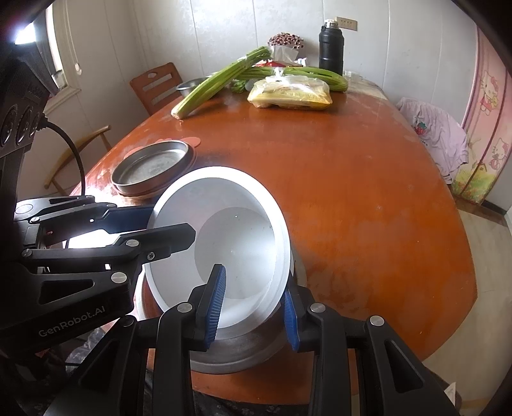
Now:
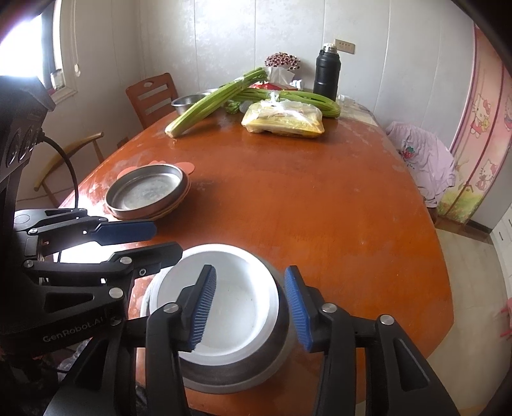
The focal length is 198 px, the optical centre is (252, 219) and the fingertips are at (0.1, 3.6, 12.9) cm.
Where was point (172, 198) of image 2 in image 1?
[177, 170]
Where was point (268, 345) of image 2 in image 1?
[274, 317]
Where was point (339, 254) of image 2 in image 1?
[353, 222]
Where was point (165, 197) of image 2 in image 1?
[170, 168]
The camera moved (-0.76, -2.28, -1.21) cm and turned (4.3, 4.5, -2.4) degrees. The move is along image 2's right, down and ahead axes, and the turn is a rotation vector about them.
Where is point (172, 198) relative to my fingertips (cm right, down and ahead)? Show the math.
In image 1: (177, 170)
Lens distortion: too large to triangulate
Depth ≈ 26.4 cm
Right of the camera ≈ -11.5 cm
Down from the camera ≈ -2.9 cm
Offset = (right, down, depth) - fingertips = (-11.5, -2.9, 26.4) - (0.1, 3.6, 12.9) = (-11.6, -6.5, 13.5) cm
If I closed now, would that point be between the fingertips? no
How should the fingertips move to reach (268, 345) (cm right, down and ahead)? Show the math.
In image 1: (274, 317)
Lens distortion: too large to triangulate
Depth ≈ 13.5 cm
Right of the camera ≈ 1.2 cm
Down from the camera ≈ 10.1 cm
Offset = (right, down, depth) - fingertips = (1.2, 10.1, 13.5) - (0.1, 3.6, 12.9) = (1.1, 6.5, 0.6) cm
If I closed now, would that point be between the fingertips? no
